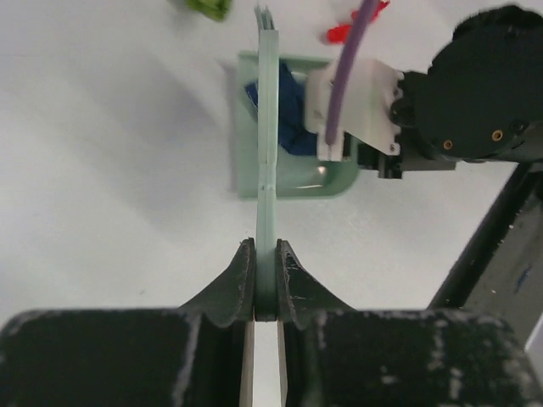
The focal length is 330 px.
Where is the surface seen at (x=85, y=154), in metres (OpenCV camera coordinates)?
(-0.172, -0.048, 0.293)

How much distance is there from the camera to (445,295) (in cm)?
40.7

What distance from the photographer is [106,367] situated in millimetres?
31

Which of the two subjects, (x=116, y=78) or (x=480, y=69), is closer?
(x=480, y=69)

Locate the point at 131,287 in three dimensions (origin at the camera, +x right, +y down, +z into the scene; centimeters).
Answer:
(-13.4, 7.4, 30.2)

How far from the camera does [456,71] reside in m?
0.148

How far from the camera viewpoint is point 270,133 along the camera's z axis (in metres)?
0.171

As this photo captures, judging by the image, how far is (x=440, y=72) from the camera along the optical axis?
153mm

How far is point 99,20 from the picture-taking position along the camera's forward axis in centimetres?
29.9

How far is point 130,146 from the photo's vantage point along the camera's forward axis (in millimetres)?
304

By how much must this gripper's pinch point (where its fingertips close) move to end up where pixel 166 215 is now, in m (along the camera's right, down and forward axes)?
(-0.102, -0.010, 0.163)

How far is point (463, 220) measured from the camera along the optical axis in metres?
0.416

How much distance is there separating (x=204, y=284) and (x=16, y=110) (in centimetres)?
22.5

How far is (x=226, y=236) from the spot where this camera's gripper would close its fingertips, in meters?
0.186

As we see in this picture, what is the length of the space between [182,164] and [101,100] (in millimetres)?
92

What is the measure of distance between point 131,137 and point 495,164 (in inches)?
17.49

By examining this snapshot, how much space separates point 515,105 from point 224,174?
247 millimetres

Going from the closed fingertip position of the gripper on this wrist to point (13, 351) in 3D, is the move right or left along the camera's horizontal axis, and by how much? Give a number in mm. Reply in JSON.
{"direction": "left", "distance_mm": 24}

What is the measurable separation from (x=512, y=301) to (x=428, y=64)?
1.065ft

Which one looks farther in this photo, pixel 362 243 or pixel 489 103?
pixel 362 243

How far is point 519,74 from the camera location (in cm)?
13.0

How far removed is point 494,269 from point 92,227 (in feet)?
1.545

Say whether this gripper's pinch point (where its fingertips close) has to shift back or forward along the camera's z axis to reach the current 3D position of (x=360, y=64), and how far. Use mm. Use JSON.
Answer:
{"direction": "forward", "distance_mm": 61}

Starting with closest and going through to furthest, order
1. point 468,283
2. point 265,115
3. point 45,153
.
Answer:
point 265,115 → point 45,153 → point 468,283

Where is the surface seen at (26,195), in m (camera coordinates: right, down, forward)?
(-0.215, -0.011, 0.279)

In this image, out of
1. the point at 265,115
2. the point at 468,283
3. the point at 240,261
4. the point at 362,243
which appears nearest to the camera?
the point at 240,261
